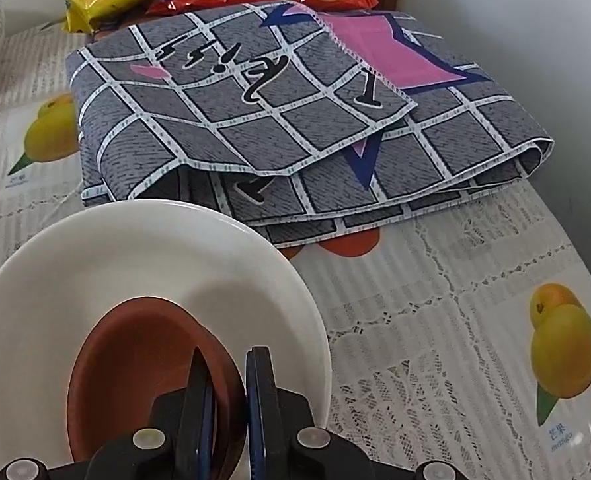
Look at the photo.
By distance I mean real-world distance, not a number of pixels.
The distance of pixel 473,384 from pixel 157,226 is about 155 mm.
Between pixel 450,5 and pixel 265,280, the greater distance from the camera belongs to pixel 450,5.
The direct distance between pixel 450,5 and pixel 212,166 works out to 406 mm.
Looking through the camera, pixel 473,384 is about 170 mm away.
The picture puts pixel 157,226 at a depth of 139 mm.
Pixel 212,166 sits 159 mm from the camera.
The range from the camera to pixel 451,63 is 248 mm.
